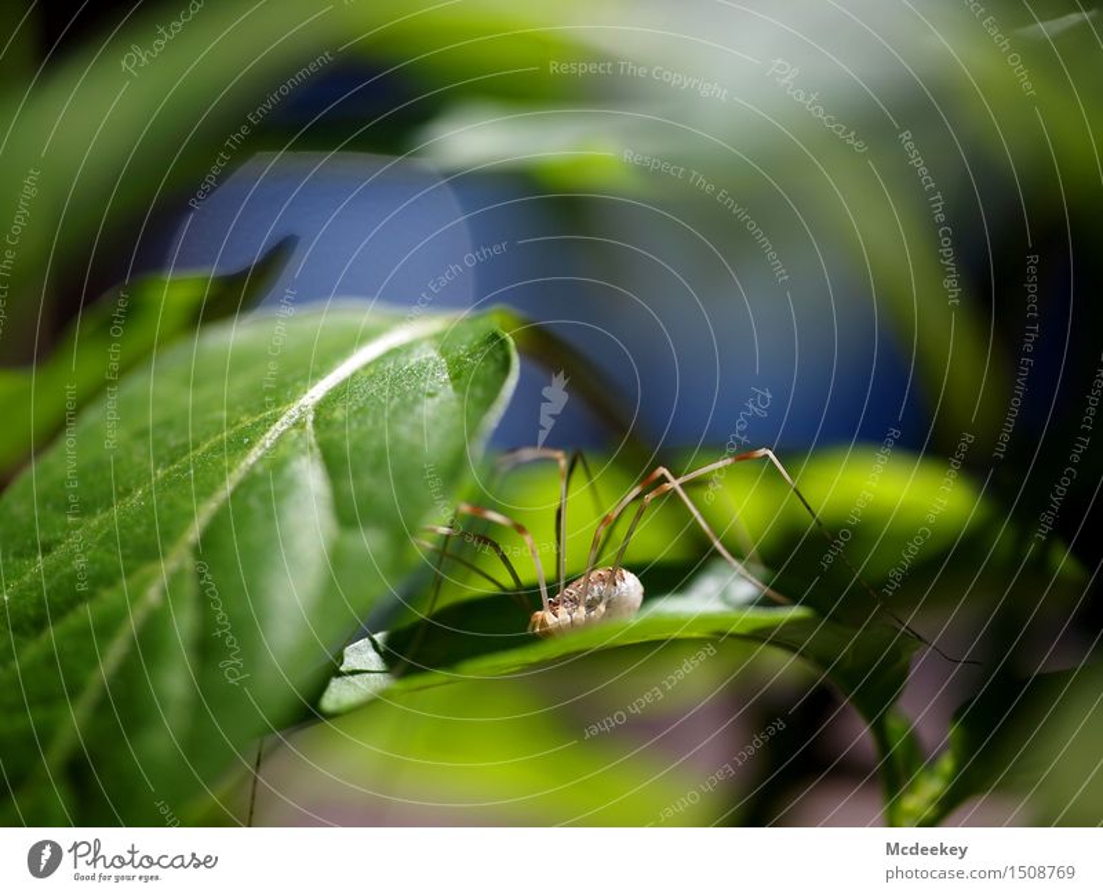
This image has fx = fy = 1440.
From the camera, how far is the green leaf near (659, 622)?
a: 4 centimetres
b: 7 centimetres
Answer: b: 7 centimetres
